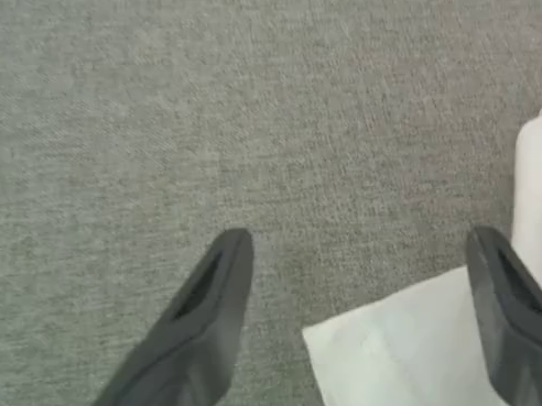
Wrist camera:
- Find the depth of the point at <32, 203>. Give it in millimetres.
- Somewhere near 161 millimeters.
- how far away is the point at <320, 236> from the camera in this shot
Give it in millimetres.
- Approximately 150 millimeters.
- So how far away from us is the point at <179, 112> in this picture in millimetres?
- The point at <179, 112> sits about 170 millimeters away.
